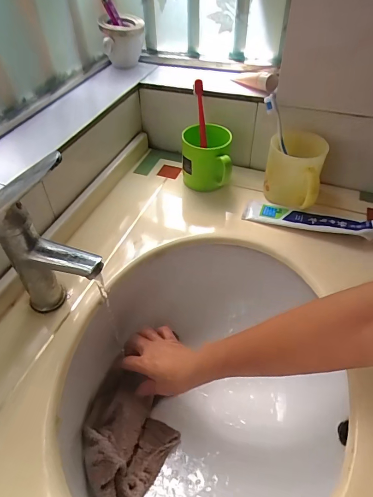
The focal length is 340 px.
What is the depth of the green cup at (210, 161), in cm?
60.6
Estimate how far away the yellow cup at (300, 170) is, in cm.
56.9
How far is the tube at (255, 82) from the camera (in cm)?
59.6
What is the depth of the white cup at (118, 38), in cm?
66.8
